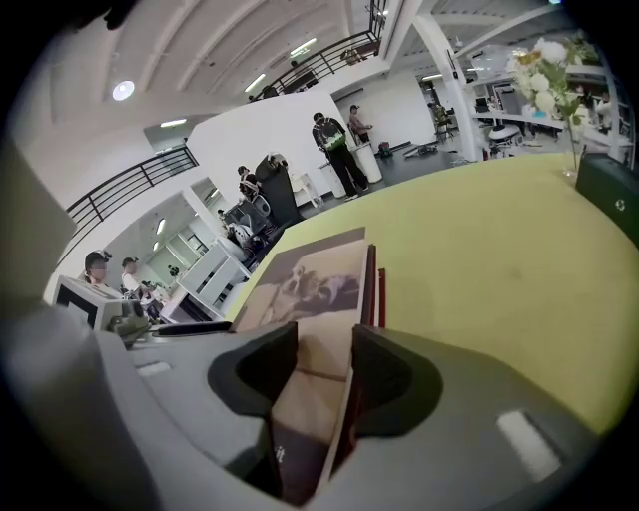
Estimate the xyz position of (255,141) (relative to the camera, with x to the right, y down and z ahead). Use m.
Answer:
(-1.531, -2.404, 2.734)

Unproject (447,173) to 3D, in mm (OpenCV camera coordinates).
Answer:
(356, -223, 336)

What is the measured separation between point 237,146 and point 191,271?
3584 mm

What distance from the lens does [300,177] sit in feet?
9.620

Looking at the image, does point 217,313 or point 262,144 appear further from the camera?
point 262,144

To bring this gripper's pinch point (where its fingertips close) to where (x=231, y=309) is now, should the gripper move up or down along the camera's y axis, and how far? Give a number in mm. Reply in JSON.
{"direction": "down", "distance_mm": 111}

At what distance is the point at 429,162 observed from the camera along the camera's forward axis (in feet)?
7.396

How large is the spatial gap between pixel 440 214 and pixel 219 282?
1057mm

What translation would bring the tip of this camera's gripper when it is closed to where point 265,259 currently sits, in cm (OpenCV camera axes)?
(-19.2, -2.0, 37.9)

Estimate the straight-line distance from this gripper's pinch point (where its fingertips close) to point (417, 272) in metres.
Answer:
0.165

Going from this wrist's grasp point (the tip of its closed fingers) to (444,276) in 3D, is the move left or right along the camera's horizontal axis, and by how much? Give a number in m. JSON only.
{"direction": "right", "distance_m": 0.164}

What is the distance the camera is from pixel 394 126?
3.709 m

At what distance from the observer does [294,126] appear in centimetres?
249.2

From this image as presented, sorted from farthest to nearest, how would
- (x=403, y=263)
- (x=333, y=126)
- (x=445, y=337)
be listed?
(x=333, y=126) → (x=403, y=263) → (x=445, y=337)

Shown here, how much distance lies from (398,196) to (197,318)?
1.714m

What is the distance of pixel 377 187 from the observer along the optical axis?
2.419 m

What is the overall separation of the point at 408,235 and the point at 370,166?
2.736m

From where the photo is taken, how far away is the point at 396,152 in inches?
154.43

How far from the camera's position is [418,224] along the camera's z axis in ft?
0.859

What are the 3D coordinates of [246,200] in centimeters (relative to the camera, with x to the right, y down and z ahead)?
(-173.5, -110.8, 303.5)

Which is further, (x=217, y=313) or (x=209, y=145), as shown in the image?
(x=209, y=145)

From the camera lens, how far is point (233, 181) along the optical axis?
3430 millimetres

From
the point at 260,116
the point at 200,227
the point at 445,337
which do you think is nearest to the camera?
the point at 445,337

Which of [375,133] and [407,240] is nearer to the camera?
[407,240]

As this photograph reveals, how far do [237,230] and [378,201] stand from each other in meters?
1.579

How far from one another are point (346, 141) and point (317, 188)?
3.945 feet

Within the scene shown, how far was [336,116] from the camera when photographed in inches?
90.16
